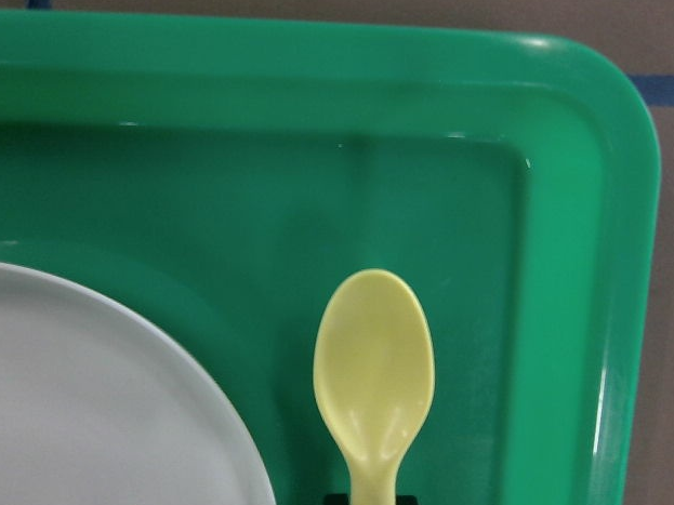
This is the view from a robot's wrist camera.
the point at (593, 278) camera depth = 166 mm
the point at (521, 492) depth = 186 mm
farthest of the point at (276, 464) and the point at (401, 339) = the point at (276, 464)
lens-to-point at (519, 454) distance = 184 mm
